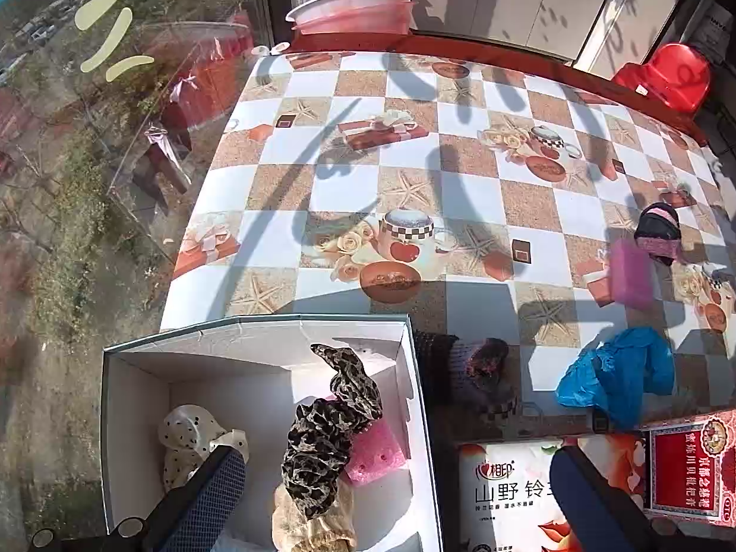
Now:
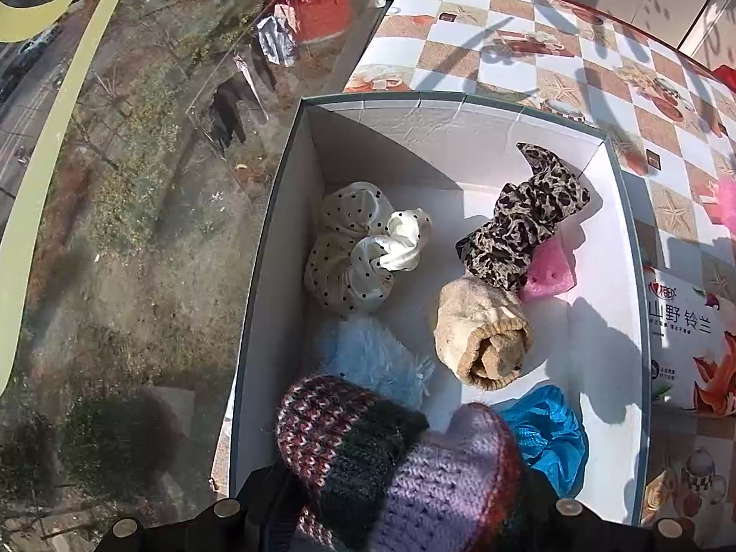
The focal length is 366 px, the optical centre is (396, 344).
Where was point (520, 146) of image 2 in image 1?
[315, 347]
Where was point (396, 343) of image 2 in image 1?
[243, 547]
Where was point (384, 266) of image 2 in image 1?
hidden
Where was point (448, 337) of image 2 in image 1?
[281, 545]
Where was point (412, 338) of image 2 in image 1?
[262, 532]
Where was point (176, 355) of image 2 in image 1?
hidden
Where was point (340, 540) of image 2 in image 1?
out of view
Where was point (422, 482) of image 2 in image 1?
out of view
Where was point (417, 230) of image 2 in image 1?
hidden
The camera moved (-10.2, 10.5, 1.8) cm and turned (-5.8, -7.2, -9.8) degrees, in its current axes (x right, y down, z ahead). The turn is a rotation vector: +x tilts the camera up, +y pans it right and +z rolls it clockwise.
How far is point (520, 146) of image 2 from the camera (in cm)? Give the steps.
In image 1: (315, 347)
Lens distortion: too large to triangulate
Depth by eye ≈ 20.6 cm
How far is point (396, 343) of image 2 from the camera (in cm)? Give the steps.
In image 1: (243, 547)
Lens distortion: too large to triangulate
Depth by eye ≈ 21.9 cm
